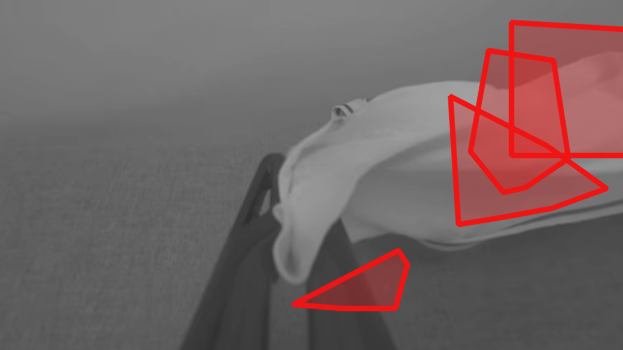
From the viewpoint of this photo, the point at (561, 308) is 7.4in away.
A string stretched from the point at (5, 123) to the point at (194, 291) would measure 13.8in.
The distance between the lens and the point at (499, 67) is 13.8in.
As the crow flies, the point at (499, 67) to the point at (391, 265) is 9.8in.
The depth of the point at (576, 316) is 7.2in.
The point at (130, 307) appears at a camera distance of 6.8in.
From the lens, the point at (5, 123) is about 15.1in away.
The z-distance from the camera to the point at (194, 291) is 7.1in.
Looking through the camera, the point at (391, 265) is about 7.8in away.
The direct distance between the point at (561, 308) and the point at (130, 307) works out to 7.8in.
